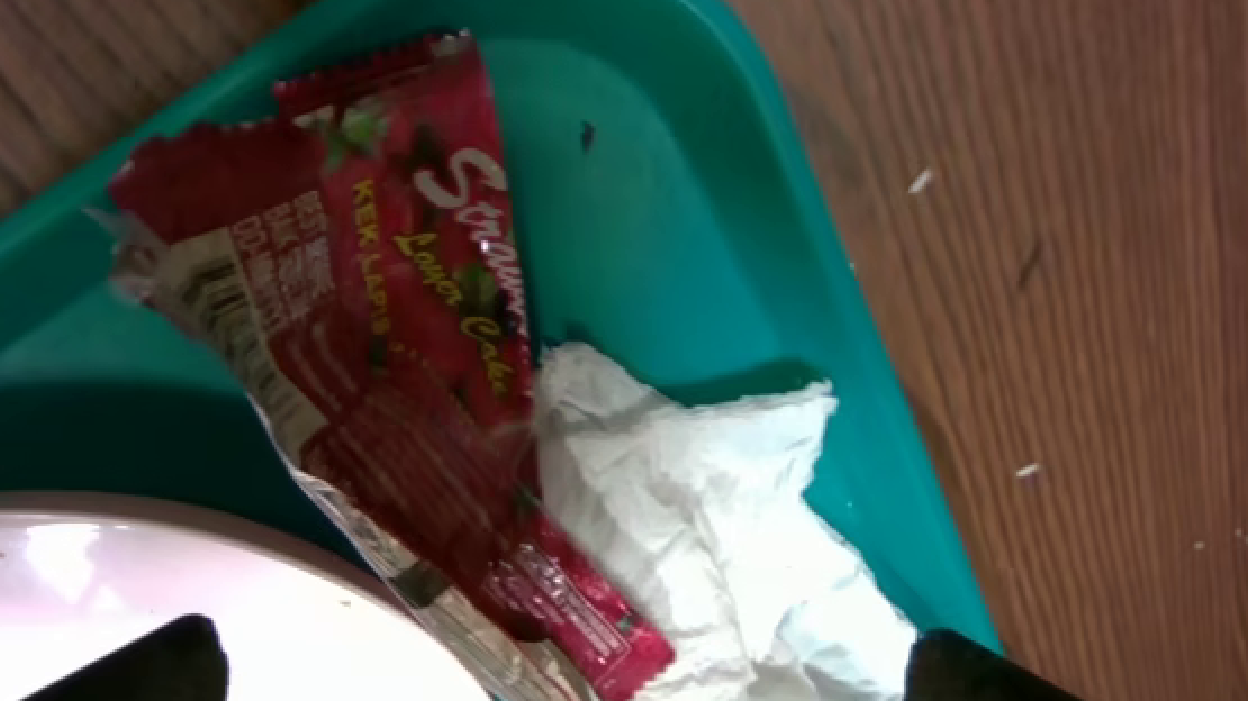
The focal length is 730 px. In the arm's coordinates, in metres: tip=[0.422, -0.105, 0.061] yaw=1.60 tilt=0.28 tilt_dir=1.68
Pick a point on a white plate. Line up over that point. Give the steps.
White plate: pixel (5, 585)
Spot straight below the gripper: (504, 498)
Error right in the image ≈ -0.087 m
Error up in the image ≈ -0.014 m
Image right, in the arm's axes = (cos(yaw), sin(yaw)) = (cos(1.60), sin(1.60)) = (-0.029, 1.000)
Image up, in the arm's axes = (-sin(yaw), cos(yaw)) = (-1.000, -0.029)
Move = error right · image right + error up · image up = -0.087 · (-0.029, 1.000) + (-0.014) · (-1.000, -0.029) = (0.017, -0.087) m
Target = tip + move = (0.422, -0.105) + (0.017, -0.087) = (0.439, -0.192) m
Distance to move = √(0.017² + (-0.087)²) = 0.089 m
Lined up before the move (within 0.02 m)? 0.089 ≥ 0.02, so no
